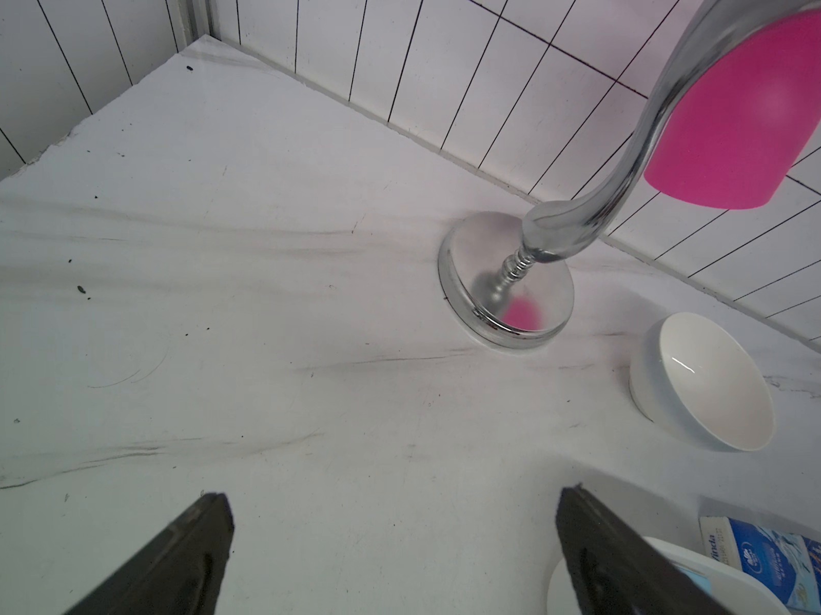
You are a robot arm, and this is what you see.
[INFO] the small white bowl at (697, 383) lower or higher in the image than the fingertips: Higher.
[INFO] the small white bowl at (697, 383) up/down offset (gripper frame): 13.4 centimeters down.
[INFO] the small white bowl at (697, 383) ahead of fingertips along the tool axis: 21.7 centimeters.
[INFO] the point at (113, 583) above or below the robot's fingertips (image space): Below.
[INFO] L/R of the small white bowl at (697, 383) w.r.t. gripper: Right.
